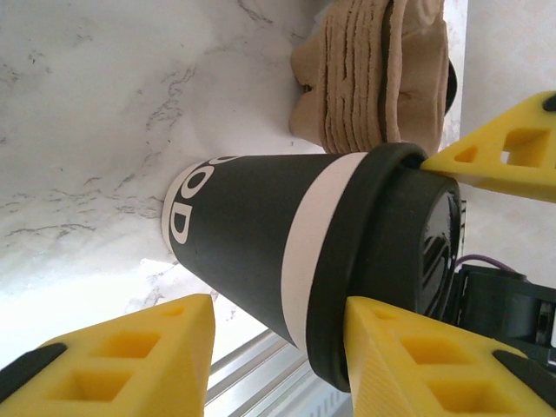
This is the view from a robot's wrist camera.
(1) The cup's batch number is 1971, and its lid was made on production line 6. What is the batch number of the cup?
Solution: 1971
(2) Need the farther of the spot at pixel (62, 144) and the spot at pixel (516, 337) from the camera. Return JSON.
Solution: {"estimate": "spot at pixel (516, 337)"}
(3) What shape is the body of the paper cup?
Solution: It is a tapered cylinder, narrower at the base than at the lid.
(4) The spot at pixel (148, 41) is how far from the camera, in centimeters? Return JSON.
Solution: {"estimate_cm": 15.8}
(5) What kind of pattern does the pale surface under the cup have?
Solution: It has a marble-like pattern of thin grey veins.
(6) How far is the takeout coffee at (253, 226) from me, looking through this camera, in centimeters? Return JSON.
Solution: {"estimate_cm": 11.5}
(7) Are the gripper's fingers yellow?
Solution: Yes, they are yellow.
